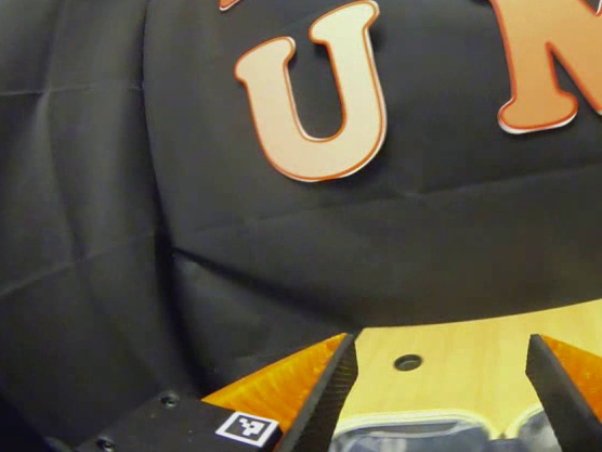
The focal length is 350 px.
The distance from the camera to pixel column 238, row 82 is 0.658 m.
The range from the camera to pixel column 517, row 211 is 0.486 m.
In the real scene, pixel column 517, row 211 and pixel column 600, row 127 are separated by 0.215 m, point to point.
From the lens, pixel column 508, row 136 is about 0.440 m away.
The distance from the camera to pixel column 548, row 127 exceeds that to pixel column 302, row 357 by 0.262 m.
